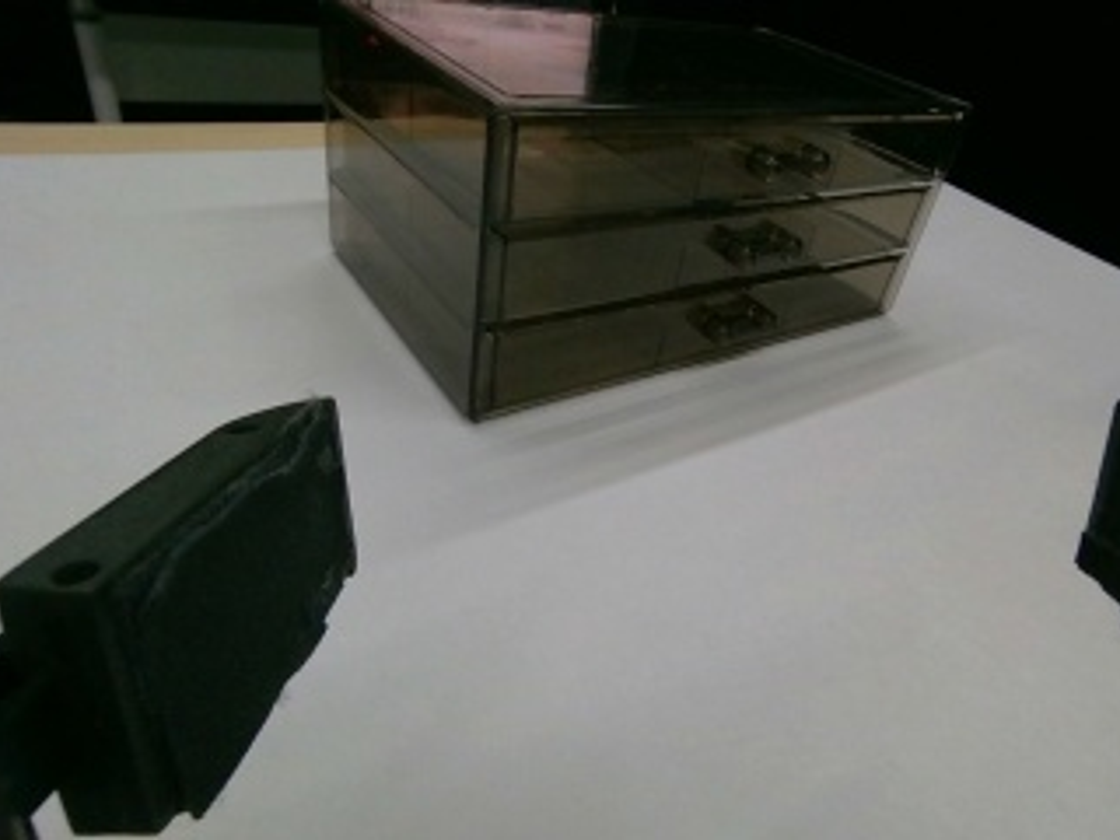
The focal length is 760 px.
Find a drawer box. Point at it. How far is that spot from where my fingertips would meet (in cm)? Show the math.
Where the fingertips would meet: pixel (733, 470), depth ≈ 11.4 cm
Drawer box: pixel (628, 194), depth ≈ 24.1 cm
Forward = object depth - fingertip depth = 24.1 - 11.4 = 12.7 cm
Right of the fingertips ≈ -2.2 cm
Down from the fingertips ≈ -7.9 cm
Total distance = √(forward² + right² + down²) = √(12.7² + (-2.2)² + (-7.9)²) = 15.1 cm
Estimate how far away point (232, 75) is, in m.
1.398
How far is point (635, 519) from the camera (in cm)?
24.1
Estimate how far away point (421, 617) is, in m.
0.195
